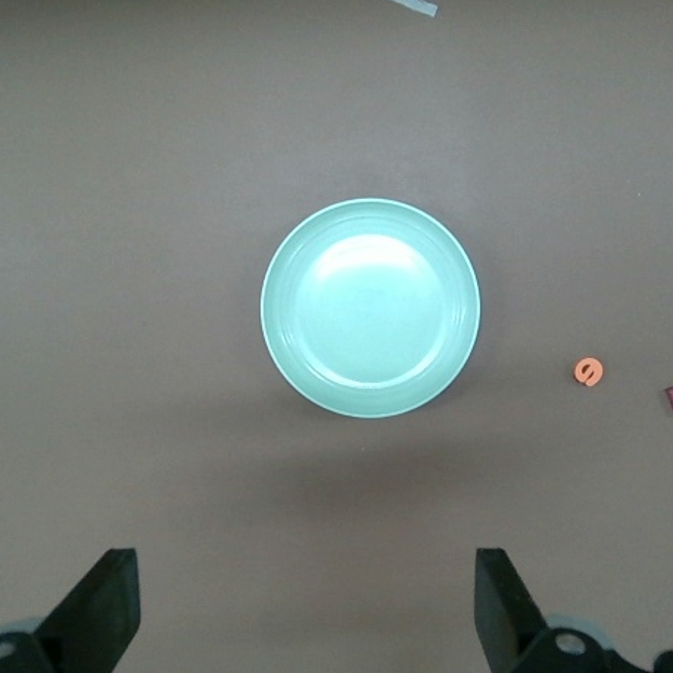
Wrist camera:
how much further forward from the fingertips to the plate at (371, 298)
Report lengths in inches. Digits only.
15
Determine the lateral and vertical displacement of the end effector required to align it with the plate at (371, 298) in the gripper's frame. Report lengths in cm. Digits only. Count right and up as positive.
[3, 7]
